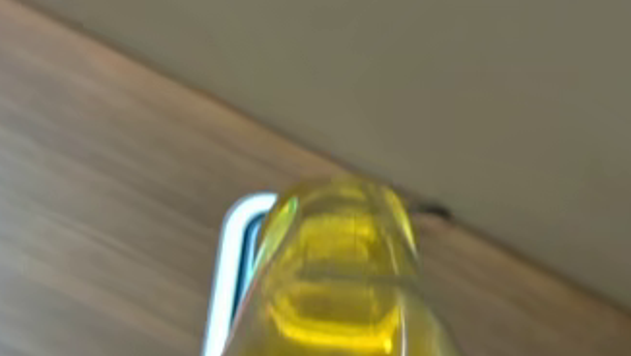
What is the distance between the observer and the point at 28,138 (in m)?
0.425

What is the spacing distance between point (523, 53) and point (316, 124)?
0.164 m

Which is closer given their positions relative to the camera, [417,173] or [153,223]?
[153,223]

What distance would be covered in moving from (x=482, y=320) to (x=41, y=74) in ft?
1.187

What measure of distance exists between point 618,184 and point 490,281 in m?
0.123

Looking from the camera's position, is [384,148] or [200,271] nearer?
[200,271]

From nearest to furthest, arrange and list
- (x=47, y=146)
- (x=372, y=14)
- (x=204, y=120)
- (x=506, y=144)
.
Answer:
(x=372, y=14)
(x=506, y=144)
(x=47, y=146)
(x=204, y=120)

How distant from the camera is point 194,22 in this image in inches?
16.66

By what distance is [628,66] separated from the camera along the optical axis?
319 millimetres

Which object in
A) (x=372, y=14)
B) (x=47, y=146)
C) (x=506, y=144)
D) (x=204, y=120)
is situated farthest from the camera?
(x=204, y=120)

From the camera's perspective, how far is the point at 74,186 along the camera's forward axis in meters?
0.416

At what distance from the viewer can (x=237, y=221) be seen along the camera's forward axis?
0.343m

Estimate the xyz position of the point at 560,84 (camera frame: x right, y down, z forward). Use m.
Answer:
(0.135, -0.052, 0.344)

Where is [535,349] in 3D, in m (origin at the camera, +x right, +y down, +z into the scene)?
(0.158, 0.123, 0.446)

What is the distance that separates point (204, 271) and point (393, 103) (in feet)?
0.541

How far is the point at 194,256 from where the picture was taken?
414 mm

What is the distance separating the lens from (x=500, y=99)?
1.211ft

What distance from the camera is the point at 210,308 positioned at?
39.8 cm

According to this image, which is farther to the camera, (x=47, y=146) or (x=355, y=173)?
(x=355, y=173)

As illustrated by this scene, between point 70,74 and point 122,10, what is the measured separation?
62mm

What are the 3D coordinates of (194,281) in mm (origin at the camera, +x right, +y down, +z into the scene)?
(-78, 67, 406)

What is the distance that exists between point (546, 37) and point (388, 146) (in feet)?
0.477

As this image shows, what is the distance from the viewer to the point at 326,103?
0.434 meters
